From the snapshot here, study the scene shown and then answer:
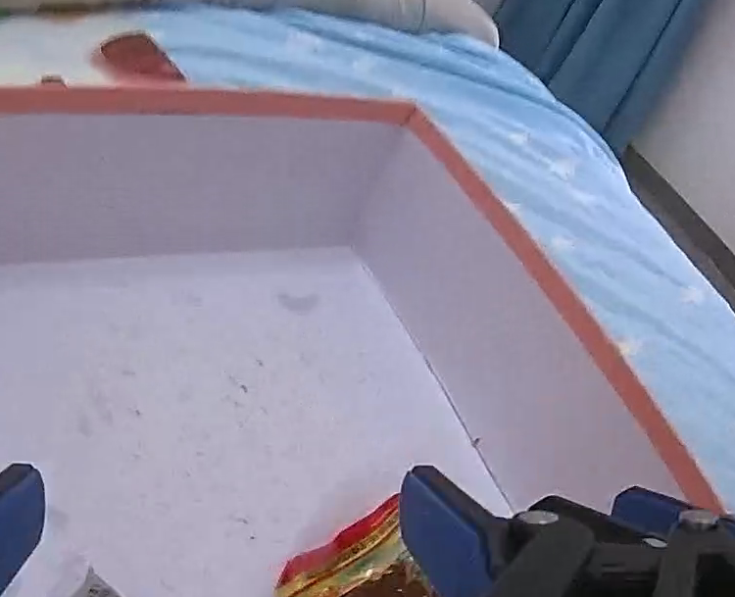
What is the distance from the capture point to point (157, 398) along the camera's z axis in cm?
35.3

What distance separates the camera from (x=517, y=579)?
8.6 cm

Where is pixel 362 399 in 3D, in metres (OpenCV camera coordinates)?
(-0.002, 0.055, 0.404)

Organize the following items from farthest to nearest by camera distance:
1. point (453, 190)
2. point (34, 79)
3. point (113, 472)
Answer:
point (34, 79) > point (453, 190) > point (113, 472)

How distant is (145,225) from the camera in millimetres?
400

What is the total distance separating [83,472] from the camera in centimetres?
30.7

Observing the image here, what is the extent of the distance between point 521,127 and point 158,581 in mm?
609

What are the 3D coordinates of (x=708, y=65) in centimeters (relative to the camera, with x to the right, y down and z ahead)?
(106.3, -69.1, 198.3)

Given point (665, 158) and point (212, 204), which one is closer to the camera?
point (212, 204)

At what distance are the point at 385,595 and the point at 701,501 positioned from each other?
0.144 metres

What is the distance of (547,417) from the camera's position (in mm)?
359

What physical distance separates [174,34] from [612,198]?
464mm

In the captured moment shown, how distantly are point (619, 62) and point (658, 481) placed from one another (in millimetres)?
2052

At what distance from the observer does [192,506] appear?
0.318 metres

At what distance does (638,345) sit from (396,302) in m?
0.221

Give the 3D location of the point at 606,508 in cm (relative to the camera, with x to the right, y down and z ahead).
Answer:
(11.6, 9.6, 32.5)

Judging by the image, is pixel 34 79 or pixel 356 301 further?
pixel 34 79

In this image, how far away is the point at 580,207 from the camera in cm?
68.1

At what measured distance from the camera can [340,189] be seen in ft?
1.478

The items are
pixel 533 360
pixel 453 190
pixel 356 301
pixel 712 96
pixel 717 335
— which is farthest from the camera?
pixel 712 96

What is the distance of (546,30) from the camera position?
87.62 inches

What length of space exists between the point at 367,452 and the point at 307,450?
3.3 cm
